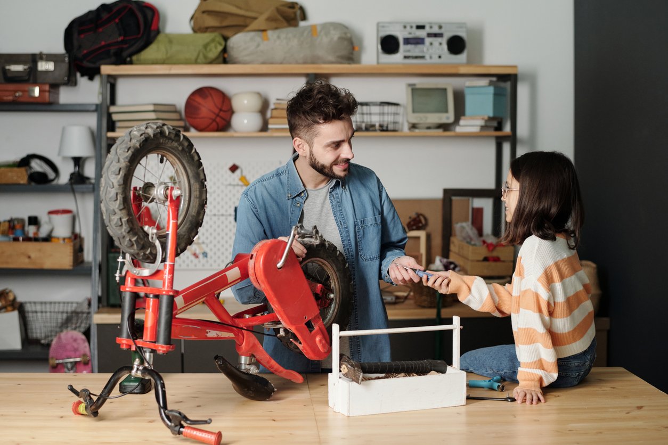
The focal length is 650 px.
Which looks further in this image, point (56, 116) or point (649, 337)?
point (56, 116)

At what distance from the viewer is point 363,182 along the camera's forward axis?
85.4 inches

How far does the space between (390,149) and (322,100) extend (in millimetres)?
2072

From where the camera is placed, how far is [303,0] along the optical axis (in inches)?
152

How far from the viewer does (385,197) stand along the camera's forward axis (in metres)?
2.19

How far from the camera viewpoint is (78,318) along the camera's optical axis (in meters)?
3.75

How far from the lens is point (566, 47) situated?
399 cm

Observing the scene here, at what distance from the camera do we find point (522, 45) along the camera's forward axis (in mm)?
3977

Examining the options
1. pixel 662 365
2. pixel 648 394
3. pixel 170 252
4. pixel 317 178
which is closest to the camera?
pixel 170 252

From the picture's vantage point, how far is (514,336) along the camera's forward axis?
1.73 metres

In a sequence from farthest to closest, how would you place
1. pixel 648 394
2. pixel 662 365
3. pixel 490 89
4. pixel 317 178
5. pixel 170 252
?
pixel 490 89 > pixel 662 365 > pixel 317 178 > pixel 648 394 > pixel 170 252

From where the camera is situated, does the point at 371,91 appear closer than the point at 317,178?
No

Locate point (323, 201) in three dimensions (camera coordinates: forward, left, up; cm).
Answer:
(211, 3, 7)

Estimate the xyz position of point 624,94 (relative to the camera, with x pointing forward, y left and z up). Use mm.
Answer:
(3340, -1482, 653)

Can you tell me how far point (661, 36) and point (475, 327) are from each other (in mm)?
1670

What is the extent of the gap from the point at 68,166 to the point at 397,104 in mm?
1973

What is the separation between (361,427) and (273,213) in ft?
2.57

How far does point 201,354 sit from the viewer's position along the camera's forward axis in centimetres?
342

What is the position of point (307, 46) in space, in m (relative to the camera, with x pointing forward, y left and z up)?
(3.61, 0.15, 0.97)

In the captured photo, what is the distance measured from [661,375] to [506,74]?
1.76m

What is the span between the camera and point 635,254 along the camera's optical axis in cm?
328

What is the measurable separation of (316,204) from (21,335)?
2449 millimetres

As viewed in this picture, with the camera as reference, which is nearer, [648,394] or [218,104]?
[648,394]
